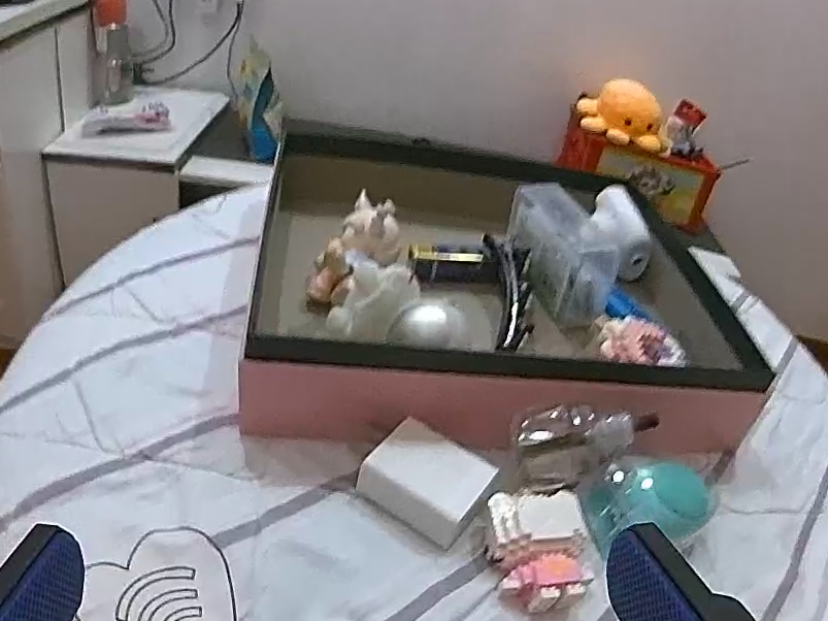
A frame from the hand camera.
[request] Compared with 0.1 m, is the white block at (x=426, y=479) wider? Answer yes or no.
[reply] no
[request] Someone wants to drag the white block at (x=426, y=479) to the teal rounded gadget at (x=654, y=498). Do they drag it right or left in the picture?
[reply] right
